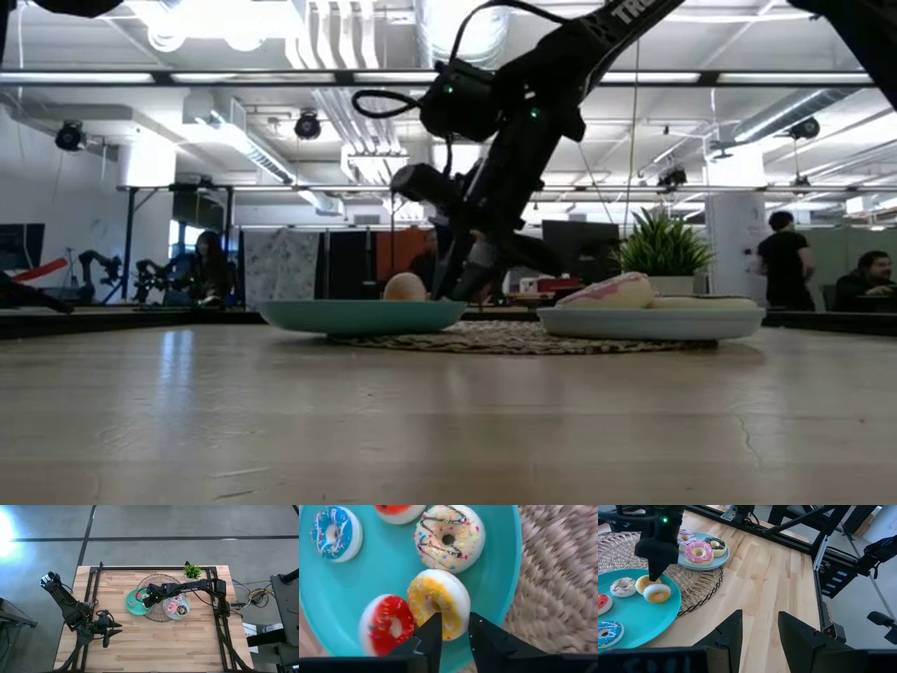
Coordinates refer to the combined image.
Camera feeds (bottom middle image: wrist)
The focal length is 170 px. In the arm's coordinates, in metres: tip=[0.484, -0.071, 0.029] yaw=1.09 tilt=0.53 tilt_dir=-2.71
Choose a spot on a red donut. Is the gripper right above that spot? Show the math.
Red donut: at (388, 624)
Where the gripper would land: (458, 621)
Error right in the picture ~ -0.048 m
Error up in the picture ~ -0.005 m
Picture right, in the arm's axes = (cos(yaw), sin(yaw)) = (cos(1.09), sin(1.09)) = (0.462, 0.887)
Picture up, in the arm's axes = (-sin(yaw), cos(yaw)) = (-0.887, 0.462)
Move = error right * picture right + error up * picture up = -0.048 * (0.462, 0.887) + (-0.005) * (-0.887, 0.462) = (-0.018, -0.045) m
Goal = tip + move = (0.484, -0.071) + (-0.018, -0.045) = (0.466, -0.116) m
Length of the move = sqrt((-0.018)**2 + (-0.045)**2) = 0.048 m
Lined up (within 0.02 m)? 0.048 >= 0.02, so no
